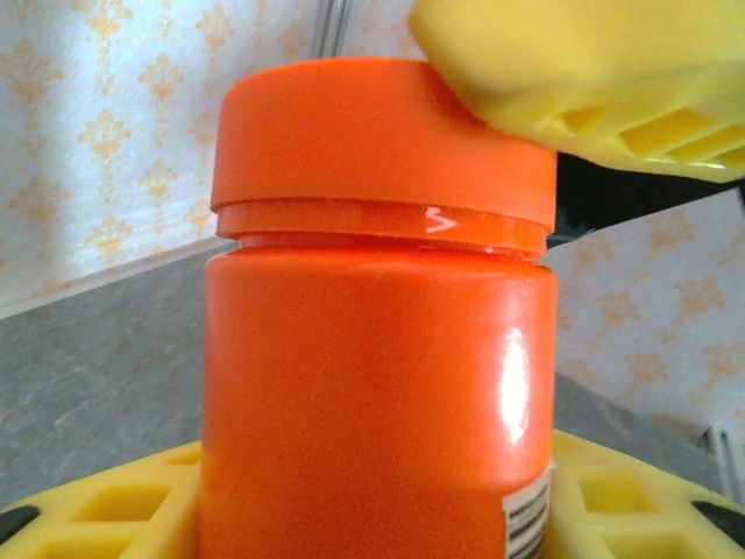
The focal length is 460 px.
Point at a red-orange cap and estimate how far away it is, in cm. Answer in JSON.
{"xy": [334, 128], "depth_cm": 5.4}
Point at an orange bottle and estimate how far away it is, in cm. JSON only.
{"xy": [378, 381], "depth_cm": 4.9}
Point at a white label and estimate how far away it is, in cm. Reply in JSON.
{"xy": [526, 506], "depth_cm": 5.4}
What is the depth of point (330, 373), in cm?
5.0
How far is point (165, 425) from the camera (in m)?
0.399
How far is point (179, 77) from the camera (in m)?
0.549
